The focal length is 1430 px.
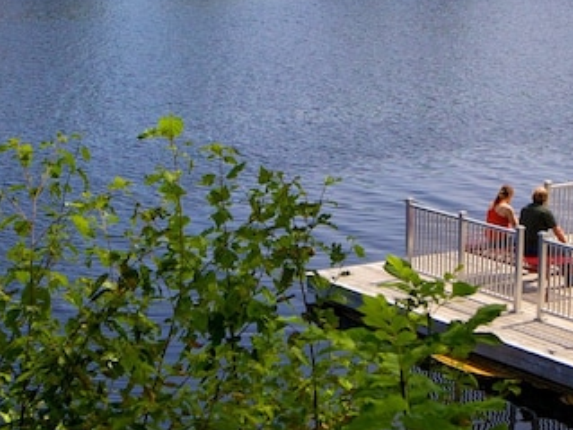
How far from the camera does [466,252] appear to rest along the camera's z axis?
663 inches

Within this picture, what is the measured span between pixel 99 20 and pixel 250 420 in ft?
153

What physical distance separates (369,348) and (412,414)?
1.53 feet

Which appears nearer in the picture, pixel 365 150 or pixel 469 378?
pixel 469 378

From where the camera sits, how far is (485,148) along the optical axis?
30.7 meters

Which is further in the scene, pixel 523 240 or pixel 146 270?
pixel 523 240

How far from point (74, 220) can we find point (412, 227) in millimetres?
10827

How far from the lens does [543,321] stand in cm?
1580

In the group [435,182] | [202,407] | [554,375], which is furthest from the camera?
[435,182]

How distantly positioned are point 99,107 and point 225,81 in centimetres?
565

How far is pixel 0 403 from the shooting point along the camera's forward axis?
672cm

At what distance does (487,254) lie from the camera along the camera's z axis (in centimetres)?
1659

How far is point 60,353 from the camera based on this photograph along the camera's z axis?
632 centimetres

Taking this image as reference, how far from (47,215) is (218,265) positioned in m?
1.12

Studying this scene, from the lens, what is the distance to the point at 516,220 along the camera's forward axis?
1875 cm

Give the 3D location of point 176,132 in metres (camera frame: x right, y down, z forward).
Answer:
(-0.48, -0.36, 6.28)

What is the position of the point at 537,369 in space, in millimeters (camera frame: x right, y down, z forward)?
(2582, 1579, 14824)

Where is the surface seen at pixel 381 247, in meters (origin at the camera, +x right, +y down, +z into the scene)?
(1.45, 0.48, 21.85)

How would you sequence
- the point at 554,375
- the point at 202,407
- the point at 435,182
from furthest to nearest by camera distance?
the point at 435,182 → the point at 554,375 → the point at 202,407

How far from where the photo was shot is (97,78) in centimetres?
3854

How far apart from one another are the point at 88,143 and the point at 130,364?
2432 centimetres

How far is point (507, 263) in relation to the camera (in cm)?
1654

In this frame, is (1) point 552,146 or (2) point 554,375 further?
(1) point 552,146
